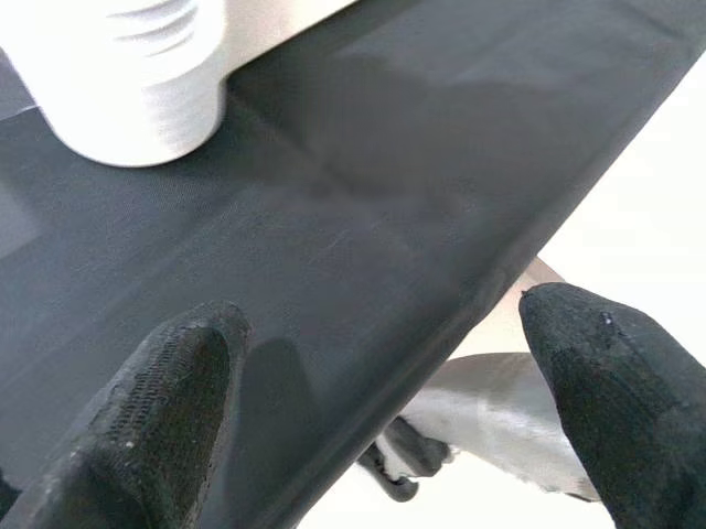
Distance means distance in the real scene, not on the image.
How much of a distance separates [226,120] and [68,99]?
2.26 inches

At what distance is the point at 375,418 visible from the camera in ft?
0.44

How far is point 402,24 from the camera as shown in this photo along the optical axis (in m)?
0.23

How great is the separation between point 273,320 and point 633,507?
104 millimetres

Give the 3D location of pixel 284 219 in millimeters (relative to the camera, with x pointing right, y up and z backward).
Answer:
(-27, 16, -160)

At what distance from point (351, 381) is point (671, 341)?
8.9 cm

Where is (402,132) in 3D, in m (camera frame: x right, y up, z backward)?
(0.019, 0.057, -0.194)

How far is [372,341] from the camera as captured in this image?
0.483ft

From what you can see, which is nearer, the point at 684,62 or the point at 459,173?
the point at 459,173

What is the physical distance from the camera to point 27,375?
0.389 ft

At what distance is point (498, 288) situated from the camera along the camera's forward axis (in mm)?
170

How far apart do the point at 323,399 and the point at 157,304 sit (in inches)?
2.29

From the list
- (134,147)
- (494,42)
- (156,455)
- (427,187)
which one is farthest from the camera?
(494,42)

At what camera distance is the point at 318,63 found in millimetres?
201

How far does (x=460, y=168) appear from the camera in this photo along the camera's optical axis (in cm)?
19.2

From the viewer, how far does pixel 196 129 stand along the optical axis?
0.509 ft

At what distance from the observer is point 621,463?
0.07 metres

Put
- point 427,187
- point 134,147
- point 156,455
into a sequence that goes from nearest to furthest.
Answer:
point 156,455 → point 134,147 → point 427,187

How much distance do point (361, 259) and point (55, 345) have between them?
0.10 m

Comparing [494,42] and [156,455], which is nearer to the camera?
[156,455]

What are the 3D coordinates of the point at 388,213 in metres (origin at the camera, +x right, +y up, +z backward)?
(0.011, 0.020, -0.173)
